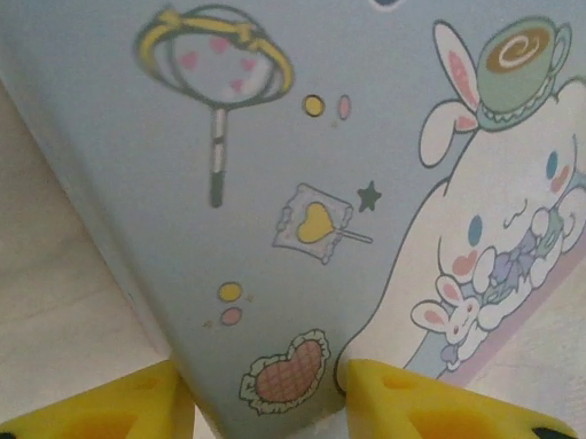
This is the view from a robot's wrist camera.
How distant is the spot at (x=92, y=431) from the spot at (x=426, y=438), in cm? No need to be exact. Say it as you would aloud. five centimetres
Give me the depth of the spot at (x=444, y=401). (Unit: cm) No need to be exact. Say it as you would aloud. seven centimetres
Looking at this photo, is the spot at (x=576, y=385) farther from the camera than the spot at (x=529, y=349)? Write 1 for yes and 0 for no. 1
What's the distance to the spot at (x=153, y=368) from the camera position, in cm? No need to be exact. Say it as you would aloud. eight centimetres
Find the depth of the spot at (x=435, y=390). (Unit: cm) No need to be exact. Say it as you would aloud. eight centimetres
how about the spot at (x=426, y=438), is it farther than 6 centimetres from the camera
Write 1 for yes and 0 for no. 1
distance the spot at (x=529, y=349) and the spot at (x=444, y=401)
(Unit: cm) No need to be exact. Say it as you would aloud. thirty-five centimetres
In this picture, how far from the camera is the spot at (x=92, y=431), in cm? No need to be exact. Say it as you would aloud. seven centimetres
